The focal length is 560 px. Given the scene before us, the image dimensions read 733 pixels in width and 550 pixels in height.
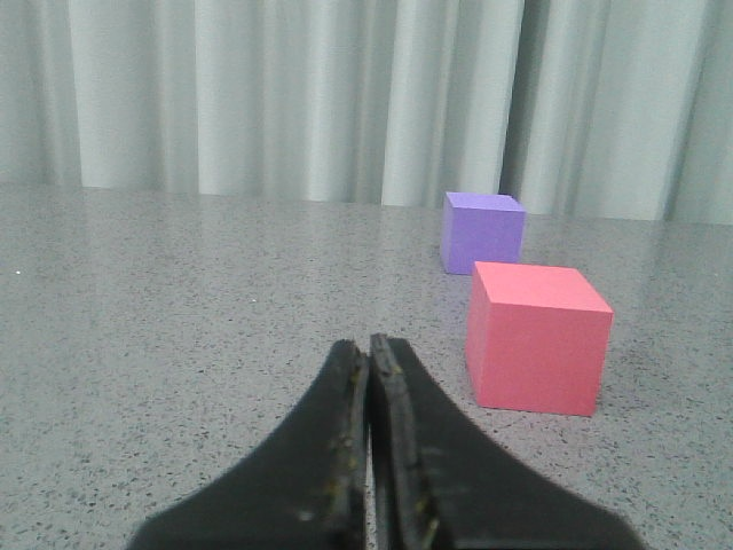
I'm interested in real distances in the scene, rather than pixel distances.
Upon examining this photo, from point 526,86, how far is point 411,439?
2.247 ft

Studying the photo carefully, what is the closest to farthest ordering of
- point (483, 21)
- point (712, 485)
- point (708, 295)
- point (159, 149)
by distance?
point (712, 485) < point (708, 295) < point (483, 21) < point (159, 149)

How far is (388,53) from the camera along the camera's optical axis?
69.6cm

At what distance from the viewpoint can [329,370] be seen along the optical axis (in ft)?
0.342

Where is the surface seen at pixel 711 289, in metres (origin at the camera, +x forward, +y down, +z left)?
(0.490, 0.034, -0.298)

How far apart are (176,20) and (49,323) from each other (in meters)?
0.453

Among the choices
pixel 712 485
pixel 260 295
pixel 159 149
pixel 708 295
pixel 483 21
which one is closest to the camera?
pixel 712 485

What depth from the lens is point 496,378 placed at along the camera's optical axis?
295mm

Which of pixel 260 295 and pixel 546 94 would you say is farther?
pixel 546 94

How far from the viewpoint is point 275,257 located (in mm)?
505

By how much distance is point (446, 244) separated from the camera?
19.81 inches

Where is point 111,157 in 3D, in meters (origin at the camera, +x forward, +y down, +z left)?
(0.705, -0.115, 0.319)

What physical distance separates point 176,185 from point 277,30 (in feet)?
0.780

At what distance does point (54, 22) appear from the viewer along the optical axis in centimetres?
67.4

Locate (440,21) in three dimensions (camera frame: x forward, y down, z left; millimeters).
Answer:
(671, -271, -87)

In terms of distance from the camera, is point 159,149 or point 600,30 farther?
point 159,149

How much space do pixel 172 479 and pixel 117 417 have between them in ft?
0.183

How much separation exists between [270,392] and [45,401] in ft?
0.363

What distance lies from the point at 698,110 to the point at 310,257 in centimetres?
54.2

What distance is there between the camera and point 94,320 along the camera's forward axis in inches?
14.54

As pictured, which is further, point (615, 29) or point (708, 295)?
point (615, 29)

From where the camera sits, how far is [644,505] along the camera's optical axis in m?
0.238

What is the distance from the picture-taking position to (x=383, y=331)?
37.5 cm
